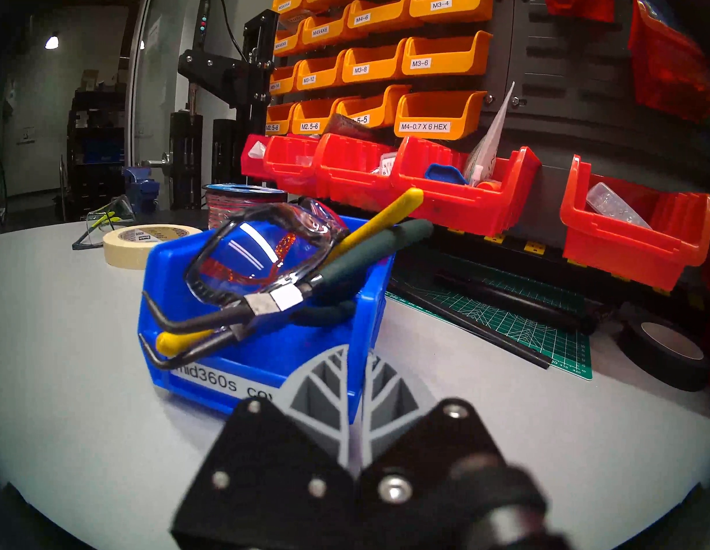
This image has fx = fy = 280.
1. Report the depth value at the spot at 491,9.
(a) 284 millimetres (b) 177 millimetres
a
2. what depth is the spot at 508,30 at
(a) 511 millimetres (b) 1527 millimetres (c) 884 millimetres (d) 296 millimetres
d
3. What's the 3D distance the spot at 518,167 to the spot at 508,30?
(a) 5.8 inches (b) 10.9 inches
b
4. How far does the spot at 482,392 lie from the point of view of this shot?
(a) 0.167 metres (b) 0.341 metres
a
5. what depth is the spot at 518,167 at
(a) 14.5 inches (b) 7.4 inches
b
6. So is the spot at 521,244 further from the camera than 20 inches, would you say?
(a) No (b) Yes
a
